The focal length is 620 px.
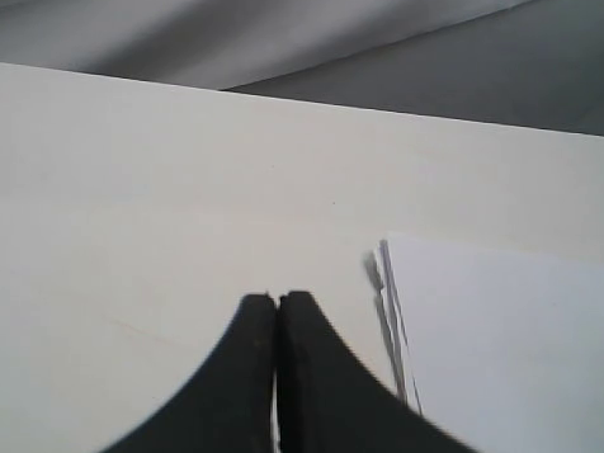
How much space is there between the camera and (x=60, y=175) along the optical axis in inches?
18.74

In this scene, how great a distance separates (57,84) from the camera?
609mm

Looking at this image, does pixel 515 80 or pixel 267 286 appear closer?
pixel 267 286

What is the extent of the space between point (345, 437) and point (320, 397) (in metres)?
0.011

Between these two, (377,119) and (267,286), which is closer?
(267,286)

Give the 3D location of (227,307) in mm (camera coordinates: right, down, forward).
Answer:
(-46, 50, 385)

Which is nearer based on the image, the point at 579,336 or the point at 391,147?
the point at 579,336

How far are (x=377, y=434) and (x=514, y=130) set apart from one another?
0.661 m

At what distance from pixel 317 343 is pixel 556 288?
40.4 cm

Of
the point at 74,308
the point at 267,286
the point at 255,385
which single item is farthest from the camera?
the point at 267,286

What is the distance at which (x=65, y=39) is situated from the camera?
0.859 meters

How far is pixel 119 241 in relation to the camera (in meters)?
0.421

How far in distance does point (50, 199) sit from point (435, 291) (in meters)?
0.281

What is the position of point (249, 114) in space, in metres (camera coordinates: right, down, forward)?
(-0.052, -0.111, 0.612)

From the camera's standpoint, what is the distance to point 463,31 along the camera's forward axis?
88.0 cm

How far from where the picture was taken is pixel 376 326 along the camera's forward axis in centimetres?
39.2

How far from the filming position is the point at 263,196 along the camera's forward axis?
1.625 ft

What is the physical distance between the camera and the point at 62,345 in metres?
0.341

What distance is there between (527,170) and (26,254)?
44.8cm

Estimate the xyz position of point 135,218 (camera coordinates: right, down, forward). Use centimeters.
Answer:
(-12.0, -0.5, 44.5)

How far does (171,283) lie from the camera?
39.5cm

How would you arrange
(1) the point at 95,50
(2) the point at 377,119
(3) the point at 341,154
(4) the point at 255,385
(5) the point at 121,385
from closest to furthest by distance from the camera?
(4) the point at 255,385 < (5) the point at 121,385 < (3) the point at 341,154 < (2) the point at 377,119 < (1) the point at 95,50

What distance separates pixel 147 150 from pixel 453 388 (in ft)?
1.033
